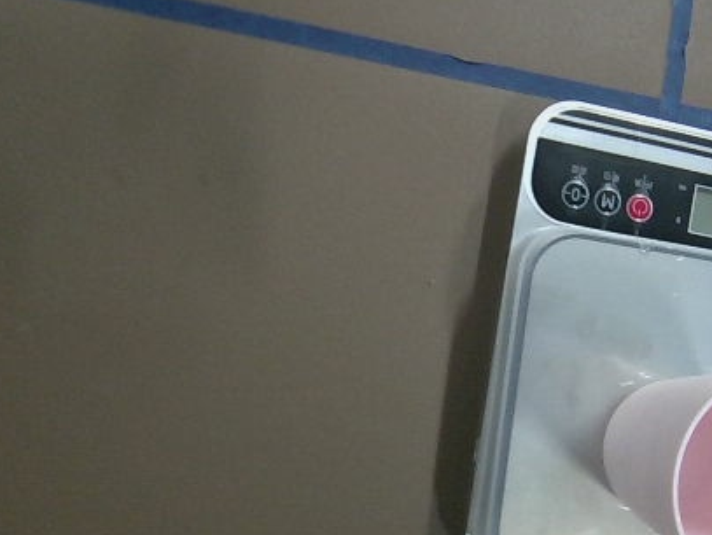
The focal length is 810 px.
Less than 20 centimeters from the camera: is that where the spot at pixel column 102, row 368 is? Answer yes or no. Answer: No.
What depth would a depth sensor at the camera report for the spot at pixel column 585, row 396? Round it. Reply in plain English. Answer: Roughly 33 centimeters from the viewpoint.
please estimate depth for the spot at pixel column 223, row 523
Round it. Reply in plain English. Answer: About 35 centimeters from the camera.
